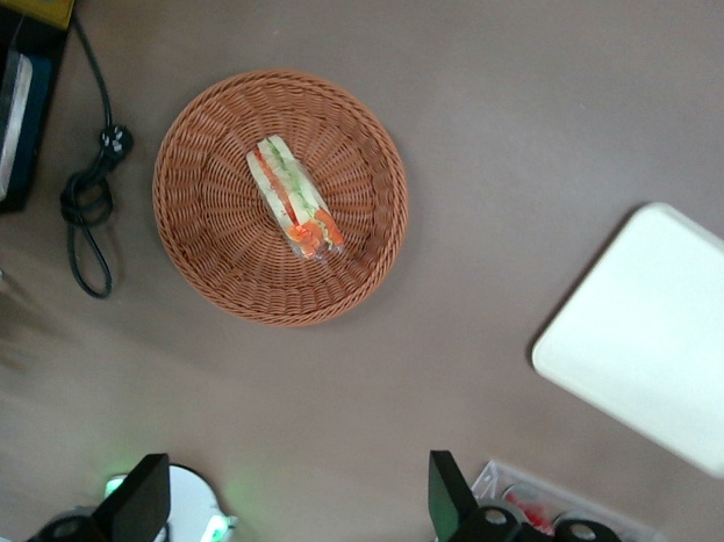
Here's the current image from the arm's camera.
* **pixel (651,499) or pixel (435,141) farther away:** Pixel (651,499).
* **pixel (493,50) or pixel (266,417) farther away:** Pixel (266,417).
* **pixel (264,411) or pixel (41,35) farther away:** Pixel (264,411).
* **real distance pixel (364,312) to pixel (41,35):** 48.1 cm.
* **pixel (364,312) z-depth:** 61.3 cm.
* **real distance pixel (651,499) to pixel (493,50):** 69.1 cm.
